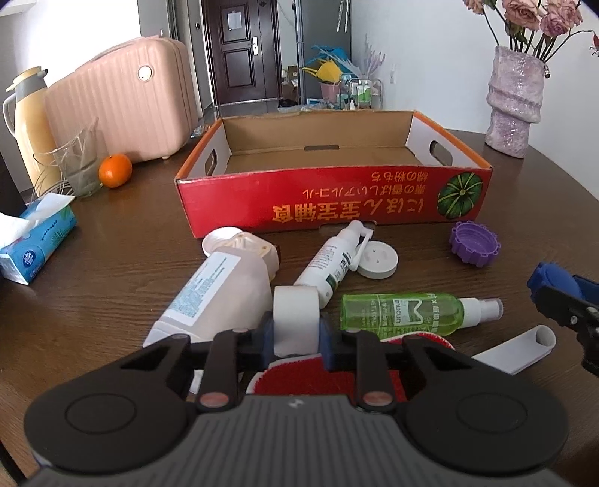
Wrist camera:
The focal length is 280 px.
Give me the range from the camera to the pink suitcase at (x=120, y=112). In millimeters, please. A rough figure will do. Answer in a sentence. In this image, the depth of the pink suitcase at (x=120, y=112) is roughly 383 mm.
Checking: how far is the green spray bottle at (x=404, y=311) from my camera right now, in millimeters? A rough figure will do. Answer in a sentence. The distance from the camera to the green spray bottle at (x=404, y=311) is 169 mm.
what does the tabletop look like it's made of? It looks like dark brown wood.
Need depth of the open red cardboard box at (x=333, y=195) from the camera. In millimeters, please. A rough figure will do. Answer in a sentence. The camera is separated from the open red cardboard box at (x=333, y=195) by 254 mm.
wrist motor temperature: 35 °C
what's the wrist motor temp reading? The wrist motor temperature reads 35 °C.
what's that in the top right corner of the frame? It's a vase with pink flowers in it.
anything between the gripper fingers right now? a white cylindrical object
